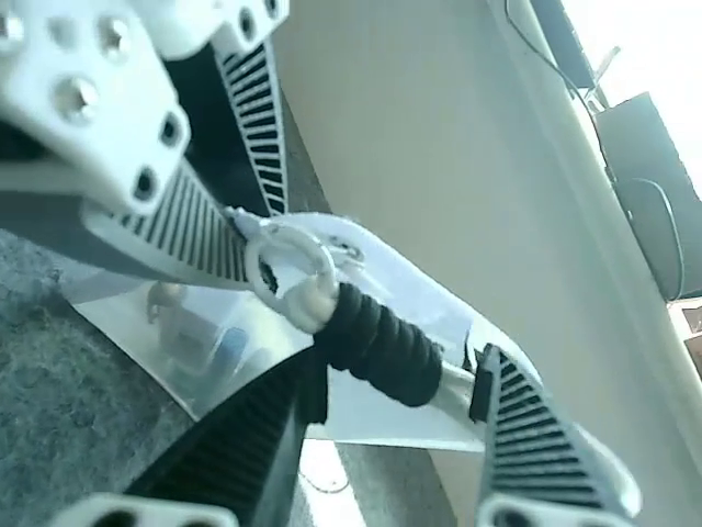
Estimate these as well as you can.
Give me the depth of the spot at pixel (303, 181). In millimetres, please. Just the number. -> 533
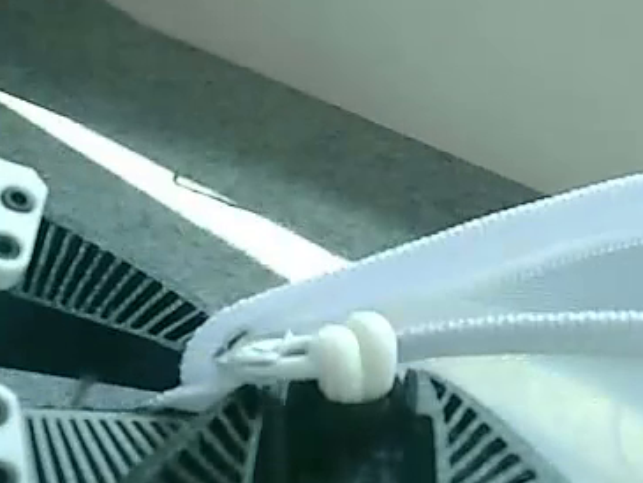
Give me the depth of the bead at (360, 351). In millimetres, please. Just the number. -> 114
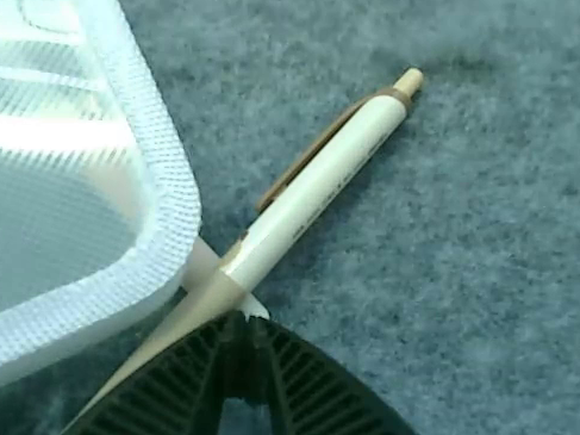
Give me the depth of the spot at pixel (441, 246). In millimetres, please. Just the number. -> 141
